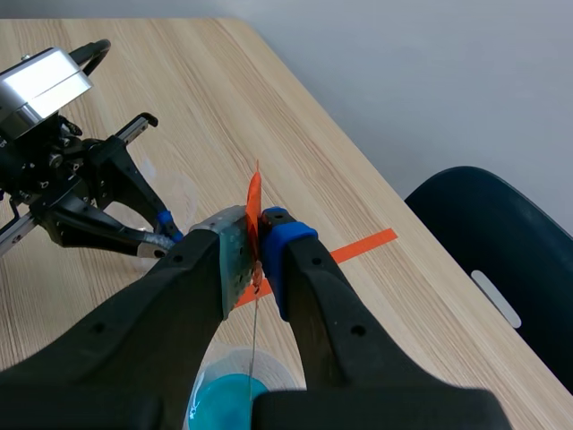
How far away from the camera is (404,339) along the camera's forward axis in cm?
43.6

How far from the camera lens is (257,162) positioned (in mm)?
560

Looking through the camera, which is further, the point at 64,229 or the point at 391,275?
the point at 391,275

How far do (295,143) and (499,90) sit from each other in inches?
25.95

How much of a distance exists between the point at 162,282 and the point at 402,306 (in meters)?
0.440

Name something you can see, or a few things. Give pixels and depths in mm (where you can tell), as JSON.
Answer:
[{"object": "blue beaker", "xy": [235, 399]}, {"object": "plate", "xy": [183, 199], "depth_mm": 486}]

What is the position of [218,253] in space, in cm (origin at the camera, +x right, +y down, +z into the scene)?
(-2.1, 1.2, 10.1)

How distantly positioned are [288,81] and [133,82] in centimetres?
30.1

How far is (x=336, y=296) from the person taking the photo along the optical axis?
0.075m

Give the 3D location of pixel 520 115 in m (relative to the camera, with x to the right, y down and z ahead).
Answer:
(0.642, -0.275, 0.970)

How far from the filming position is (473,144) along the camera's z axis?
106.1cm

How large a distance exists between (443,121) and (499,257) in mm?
566

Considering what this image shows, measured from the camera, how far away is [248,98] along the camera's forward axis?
66.2 centimetres

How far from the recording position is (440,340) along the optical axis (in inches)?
17.61

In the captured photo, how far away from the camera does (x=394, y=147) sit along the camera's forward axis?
109.7 centimetres

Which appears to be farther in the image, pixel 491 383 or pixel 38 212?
pixel 491 383

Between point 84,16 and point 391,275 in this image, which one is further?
point 84,16

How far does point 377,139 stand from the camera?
3.547ft
